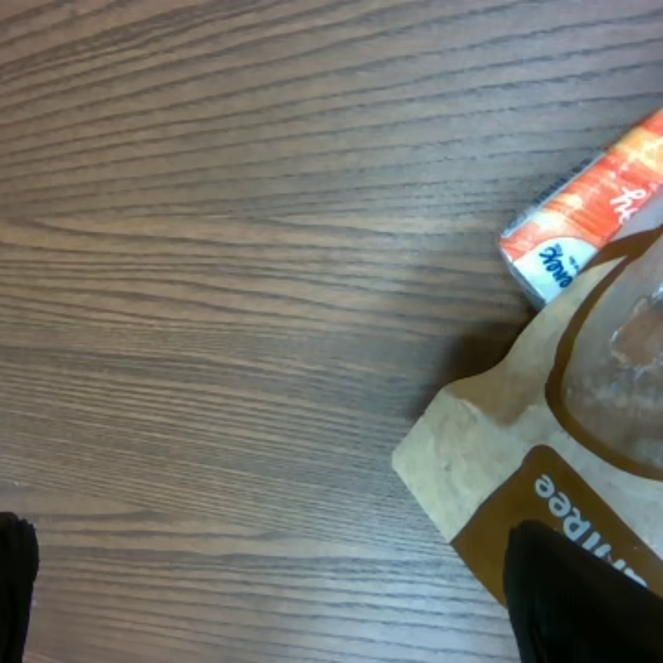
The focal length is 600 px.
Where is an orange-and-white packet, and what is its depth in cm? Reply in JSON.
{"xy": [551, 240], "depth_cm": 22.2}
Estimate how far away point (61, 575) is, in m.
0.372
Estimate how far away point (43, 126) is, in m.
0.313
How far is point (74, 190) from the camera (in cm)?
31.5
